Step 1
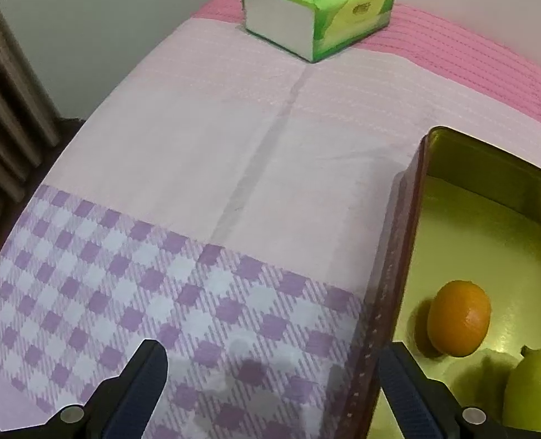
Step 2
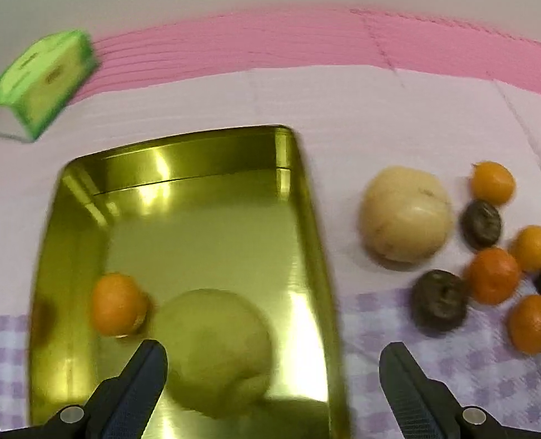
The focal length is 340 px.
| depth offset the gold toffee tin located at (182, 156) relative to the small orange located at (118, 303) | 5.6 cm |
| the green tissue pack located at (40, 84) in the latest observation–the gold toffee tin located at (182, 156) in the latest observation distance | 21.5 cm |
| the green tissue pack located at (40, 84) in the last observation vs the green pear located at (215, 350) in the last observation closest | The green pear |
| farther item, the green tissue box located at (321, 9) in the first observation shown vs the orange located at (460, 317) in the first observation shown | The green tissue box |
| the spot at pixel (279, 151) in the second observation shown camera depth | 24.8 cm |
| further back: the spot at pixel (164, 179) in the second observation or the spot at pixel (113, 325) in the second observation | The spot at pixel (164, 179) in the second observation |
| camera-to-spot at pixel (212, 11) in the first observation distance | 34.8 cm |
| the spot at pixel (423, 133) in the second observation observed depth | 29.1 cm |
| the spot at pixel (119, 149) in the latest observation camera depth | 22.6 cm |
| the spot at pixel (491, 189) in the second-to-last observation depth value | 20.6 cm |
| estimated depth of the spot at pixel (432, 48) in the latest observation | 37.0 cm |
